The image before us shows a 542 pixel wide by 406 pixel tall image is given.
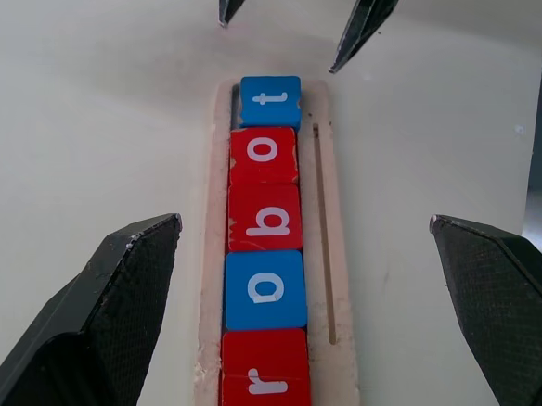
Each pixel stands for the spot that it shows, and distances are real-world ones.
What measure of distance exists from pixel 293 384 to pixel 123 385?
75mm

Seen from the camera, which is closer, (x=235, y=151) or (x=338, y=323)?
(x=338, y=323)

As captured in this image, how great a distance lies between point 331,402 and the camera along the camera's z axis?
13.1cm

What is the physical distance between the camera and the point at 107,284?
0.215 feet

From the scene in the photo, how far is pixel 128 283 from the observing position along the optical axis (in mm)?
70

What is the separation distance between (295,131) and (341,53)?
1.62 inches

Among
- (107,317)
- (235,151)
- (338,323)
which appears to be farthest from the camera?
(235,151)

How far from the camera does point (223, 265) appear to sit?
152 millimetres

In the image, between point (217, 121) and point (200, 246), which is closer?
point (200, 246)

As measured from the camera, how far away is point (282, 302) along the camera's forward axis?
14.1 centimetres

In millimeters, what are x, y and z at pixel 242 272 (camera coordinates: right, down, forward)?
(-11, 27, 146)

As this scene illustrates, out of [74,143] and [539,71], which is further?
[539,71]

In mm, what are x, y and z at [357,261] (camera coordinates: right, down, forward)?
(38, 26, 161)

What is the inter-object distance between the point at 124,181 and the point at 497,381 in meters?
0.161

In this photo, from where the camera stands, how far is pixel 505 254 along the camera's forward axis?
0.071 meters

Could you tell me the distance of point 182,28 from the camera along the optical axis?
8.70 inches

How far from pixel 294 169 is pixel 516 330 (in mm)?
114

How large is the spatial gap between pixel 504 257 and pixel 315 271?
0.087 metres

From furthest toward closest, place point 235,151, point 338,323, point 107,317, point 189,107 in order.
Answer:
point 189,107
point 235,151
point 338,323
point 107,317

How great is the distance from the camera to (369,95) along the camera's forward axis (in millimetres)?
203

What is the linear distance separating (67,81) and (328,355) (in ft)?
0.633

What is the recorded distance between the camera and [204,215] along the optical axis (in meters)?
0.166

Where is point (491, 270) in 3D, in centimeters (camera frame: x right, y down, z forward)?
(4.5, 1.4, 7.4)
